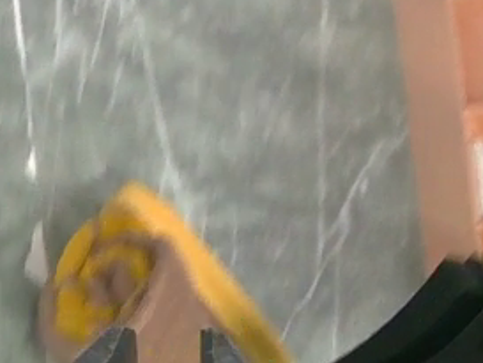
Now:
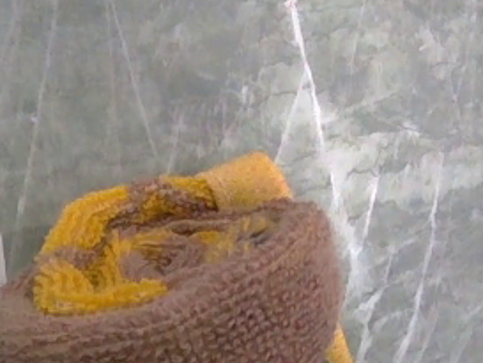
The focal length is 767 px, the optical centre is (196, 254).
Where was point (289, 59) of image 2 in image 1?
[160, 150]
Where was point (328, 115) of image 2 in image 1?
[180, 179]
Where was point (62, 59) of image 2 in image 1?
[64, 141]
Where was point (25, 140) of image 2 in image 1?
[50, 178]
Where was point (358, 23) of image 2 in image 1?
[191, 135]
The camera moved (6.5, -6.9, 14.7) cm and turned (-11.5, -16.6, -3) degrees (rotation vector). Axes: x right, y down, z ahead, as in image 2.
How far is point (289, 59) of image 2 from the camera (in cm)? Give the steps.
In image 1: (160, 150)
Lens distortion: small
With the camera's turn undone = (160, 150) rotated by (11.5, 16.6, 3) degrees = (401, -16)
Disparity in x = 401 - 289 = 112 px
Pixels from centre = 401 - 196 = 205 px
Depth = (focal length * move right - pixels from centre * move ahead) / disparity = (767 * 6.5 - 205 * 14.7) / 112 = (4985.5 - 3013.5) / 112 = 1972 / 112 = 17.6 cm
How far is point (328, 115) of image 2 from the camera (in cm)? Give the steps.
In image 1: (180, 179)
Lens distortion: small
With the camera's turn undone = (180, 179) rotated by (11.5, 16.6, 3) degrees = (421, 16)
Disparity in y = 16 - 115 = -99 px
Pixels from centre = 16 - 254 = -238 px
Depth = (focal length * move down - pixels from centre * move ahead) / disparity = (767 * (-6.9) - (-238) * 14.7) / (-99) = (-5292.3 - (-3498.6)) / (-99) = -1793.7 / (-99) = 18.1 cm
